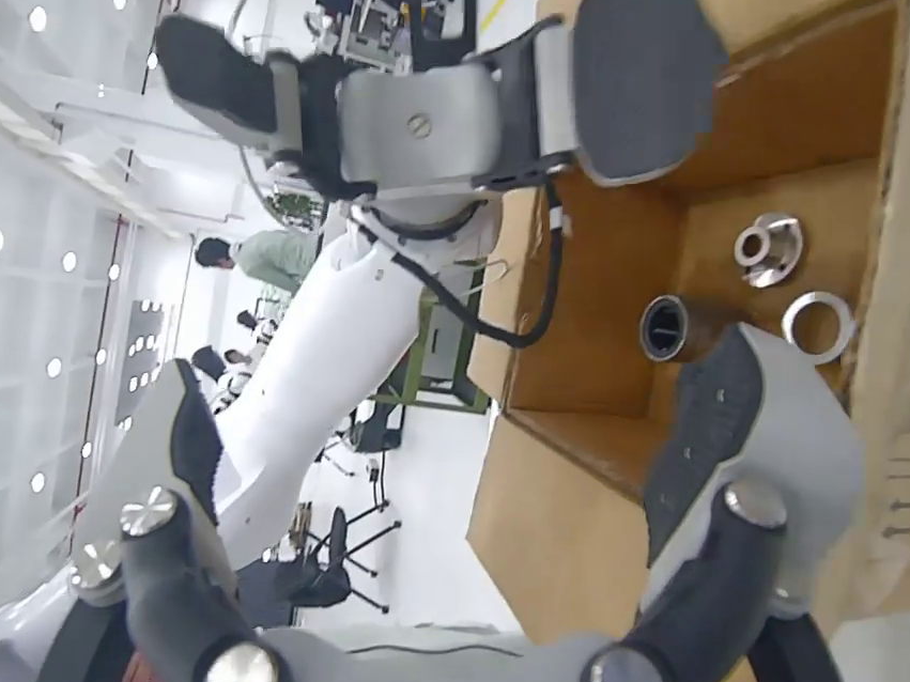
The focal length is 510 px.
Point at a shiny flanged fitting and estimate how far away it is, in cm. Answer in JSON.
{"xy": [766, 248], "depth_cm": 37.1}
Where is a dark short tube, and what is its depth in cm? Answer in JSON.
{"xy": [666, 326], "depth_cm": 42.1}
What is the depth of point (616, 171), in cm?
15.1
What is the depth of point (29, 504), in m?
5.079
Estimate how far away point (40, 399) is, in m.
5.170
